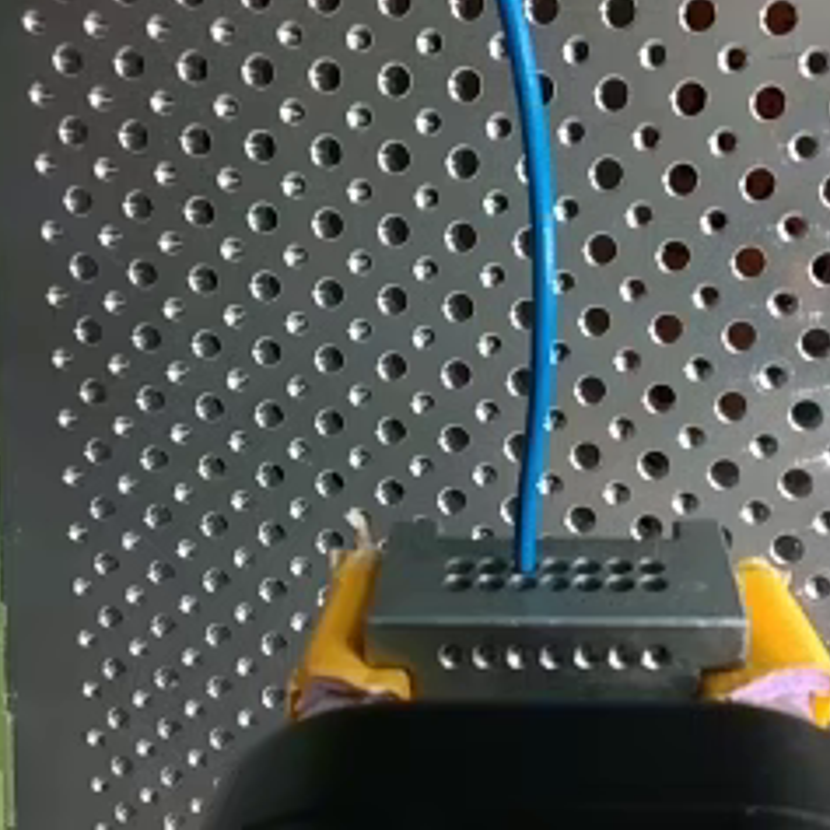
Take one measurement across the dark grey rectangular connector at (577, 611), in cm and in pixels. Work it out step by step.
Actual size ≈ 4.3 cm
Endpoints: (372, 611), (744, 611)
Size in pixels = 744 - 372 = 372 px
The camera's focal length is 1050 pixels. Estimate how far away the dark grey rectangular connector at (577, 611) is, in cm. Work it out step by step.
Distance = focal length * actual size / size in pixels = 1050 * 4.3 / 372 = 12.1 cm
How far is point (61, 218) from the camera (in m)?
0.323
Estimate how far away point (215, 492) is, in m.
0.340
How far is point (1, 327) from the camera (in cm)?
34.0
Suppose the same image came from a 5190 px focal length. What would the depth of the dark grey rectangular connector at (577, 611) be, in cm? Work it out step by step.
Distance = focal length * actual size / size in pixels = 5190 * 4.3 / 372 = 60.0 cm
